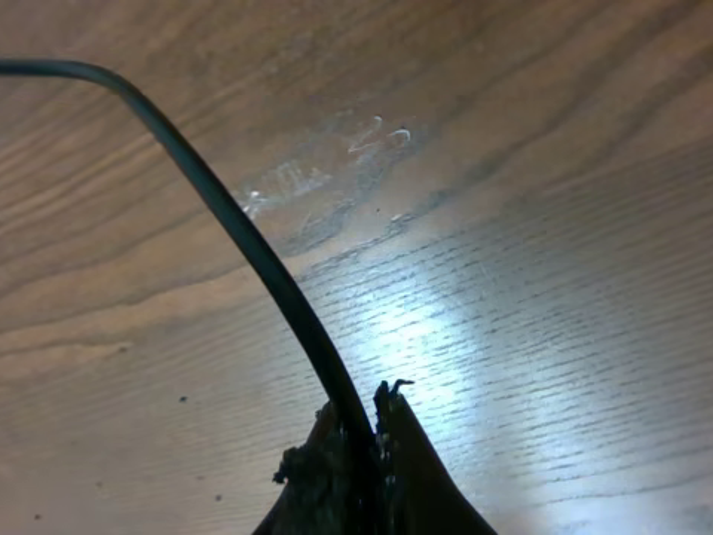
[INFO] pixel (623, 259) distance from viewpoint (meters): 0.193
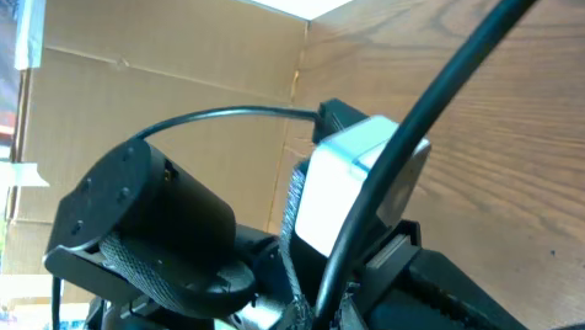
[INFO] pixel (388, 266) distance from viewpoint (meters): 0.165
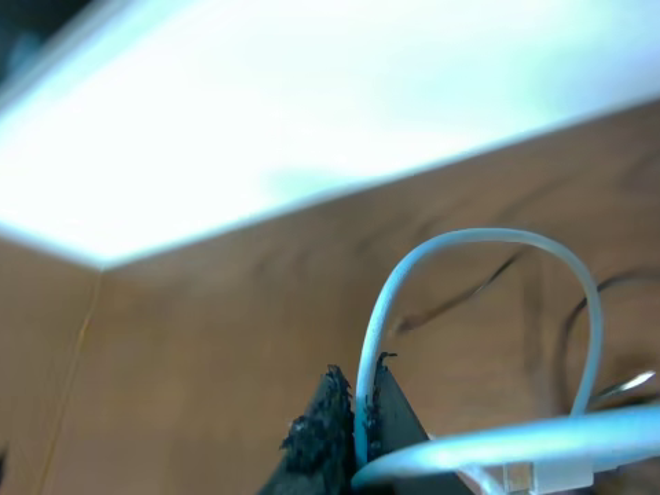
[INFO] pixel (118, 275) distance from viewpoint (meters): 1.014
